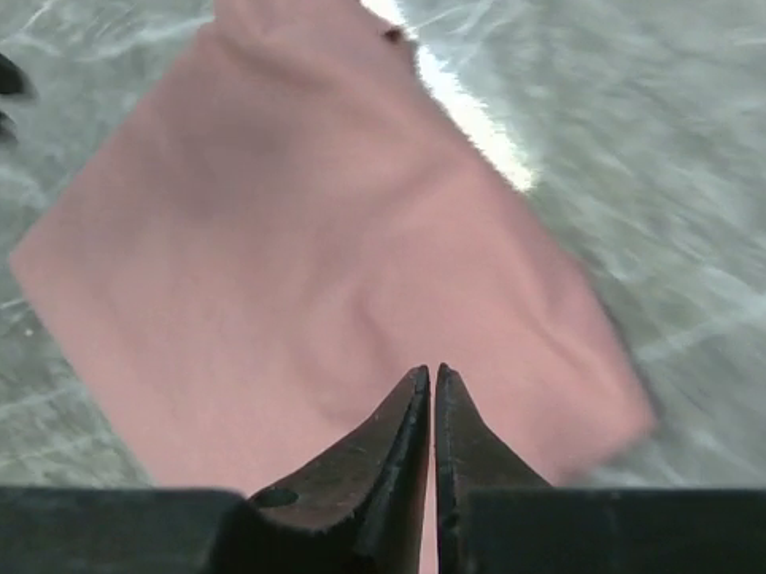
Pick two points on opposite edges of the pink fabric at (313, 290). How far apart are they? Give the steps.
Physical span ≈ 20.3 cm
Endpoints: (126, 437), (483, 159)
Span in the image = √((483 − 126)² + (437 − 159)²) = 452 px
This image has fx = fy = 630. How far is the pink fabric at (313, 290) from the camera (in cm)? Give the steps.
Distance from the camera = focal length × physical span ÷ span in the image = 630 × 20.3 ÷ 452 = 28.3 cm
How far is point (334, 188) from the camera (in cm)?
26.7
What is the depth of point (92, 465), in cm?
32.9
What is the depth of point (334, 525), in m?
0.040
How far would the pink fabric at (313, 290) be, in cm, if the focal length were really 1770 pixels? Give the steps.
Distance from the camera = focal length × physical span ÷ span in the image = 1770 × 20.3 ÷ 452 = 79.5 cm
